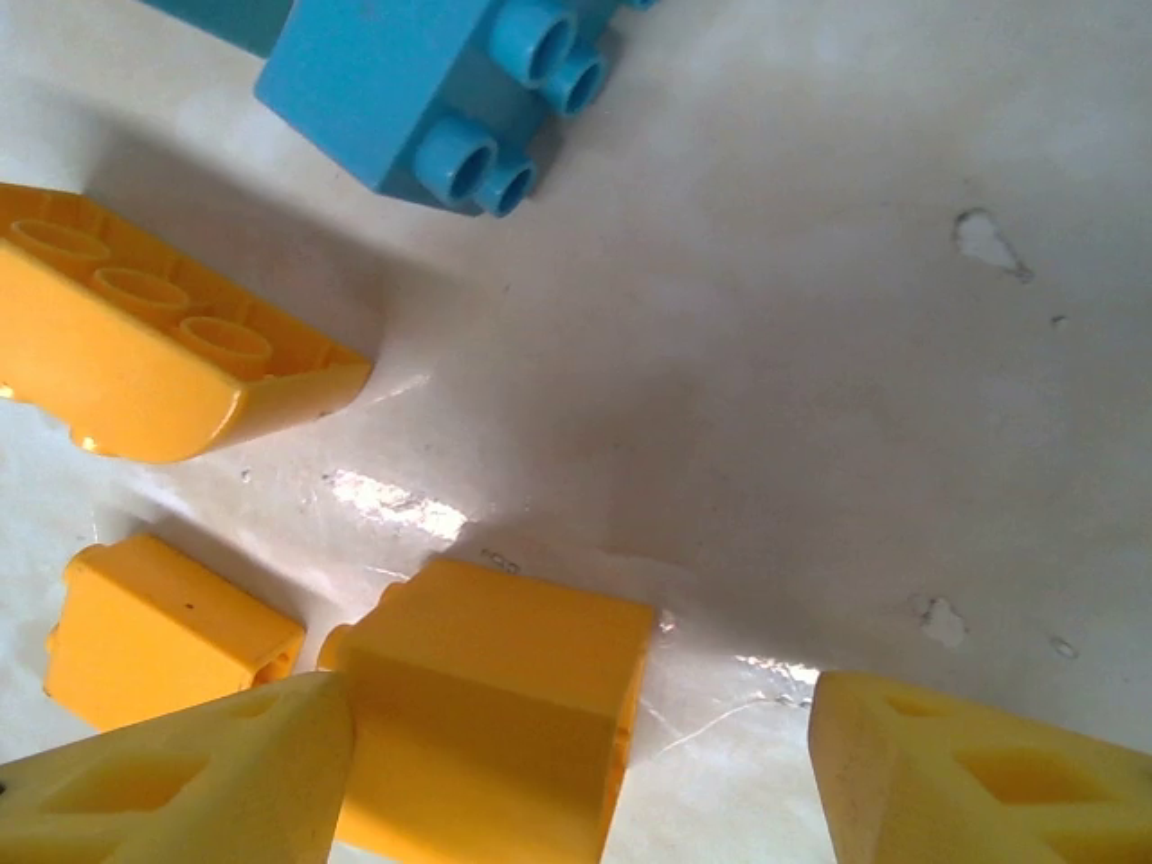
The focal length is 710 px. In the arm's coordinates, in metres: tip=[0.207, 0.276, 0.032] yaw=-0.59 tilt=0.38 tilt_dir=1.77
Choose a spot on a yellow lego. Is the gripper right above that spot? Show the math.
Yellow lego: at (494, 720)
Spot straight below the gripper: (581, 707)
Error right in the picture ≈ -0.009 m
Error up in the picture ≈ 0.000 m
Picture right, in the arm's axes = (cos(yaw), sin(yaw)) = (cos(-0.59), sin(-0.59)) = (0.831, -0.556)
Picture up, in the arm's axes = (-sin(yaw), cos(yaw)) = (0.556, 0.831)
Move = error right × picture right + error up × picture up = -0.009 × (0.831, -0.556) + 0.000 × (0.556, 0.831) = (-0.007, 0.005) m
Target = tip + move = (0.207, 0.276) + (-0.007, 0.005) = (0.200, 0.281) m
Length of the move = √((-0.007)² + 0.005²) = 0.009 m
Lined up (within 0.02 m)? 0.009 < 0.02, so yes
